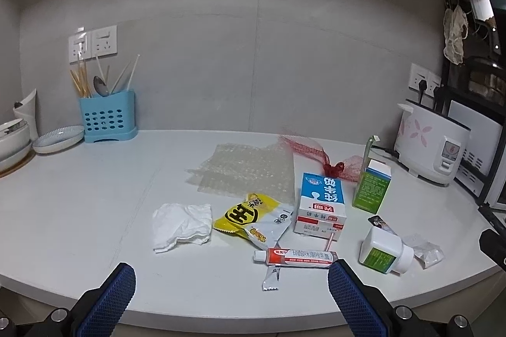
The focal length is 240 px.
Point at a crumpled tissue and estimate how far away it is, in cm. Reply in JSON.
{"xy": [181, 227], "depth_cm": 28.8}
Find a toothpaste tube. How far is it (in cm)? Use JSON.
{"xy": [295, 257], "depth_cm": 25.4}
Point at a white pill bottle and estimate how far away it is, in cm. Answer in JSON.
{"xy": [384, 252], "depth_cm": 23.6}
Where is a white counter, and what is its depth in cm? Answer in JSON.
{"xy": [40, 225], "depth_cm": 28.6}
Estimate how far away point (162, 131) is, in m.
0.645
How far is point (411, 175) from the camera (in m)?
0.525
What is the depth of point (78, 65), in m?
0.477
